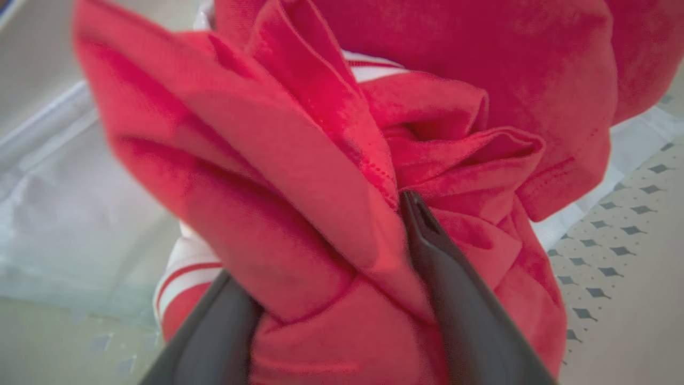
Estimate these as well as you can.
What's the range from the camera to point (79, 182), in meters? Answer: 0.185 m, roughly.
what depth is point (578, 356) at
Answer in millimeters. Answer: About 119 mm.
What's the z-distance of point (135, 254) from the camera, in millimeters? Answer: The depth is 193 mm.
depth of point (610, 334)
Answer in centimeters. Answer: Looks like 11.4 cm.
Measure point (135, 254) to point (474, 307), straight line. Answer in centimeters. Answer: ~23.3 cm
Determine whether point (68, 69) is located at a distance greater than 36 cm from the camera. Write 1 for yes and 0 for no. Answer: 0
